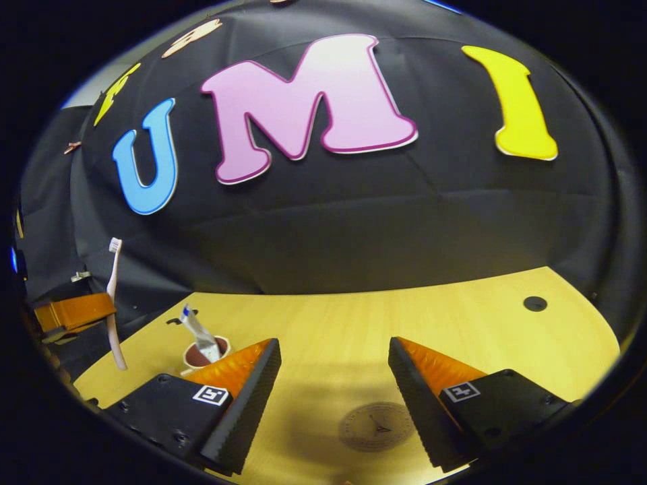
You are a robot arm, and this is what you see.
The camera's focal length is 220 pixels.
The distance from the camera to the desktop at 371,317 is 38.5 cm.
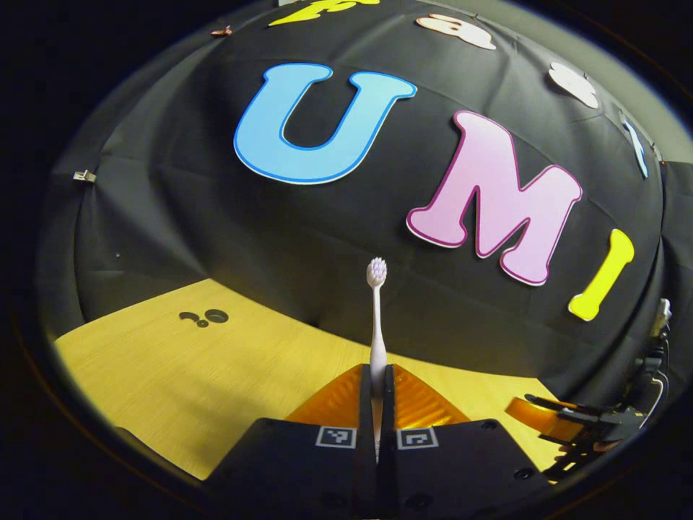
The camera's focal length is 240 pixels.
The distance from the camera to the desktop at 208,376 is 26.8 cm.
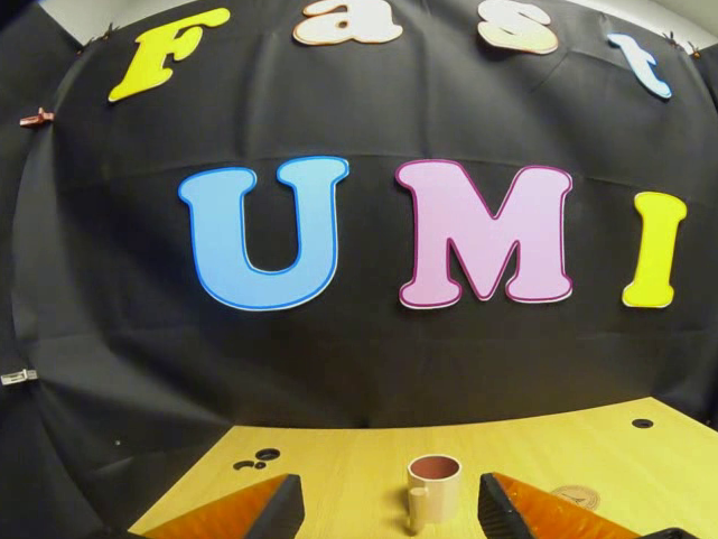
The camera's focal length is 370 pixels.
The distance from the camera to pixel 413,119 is 63.0 cm.
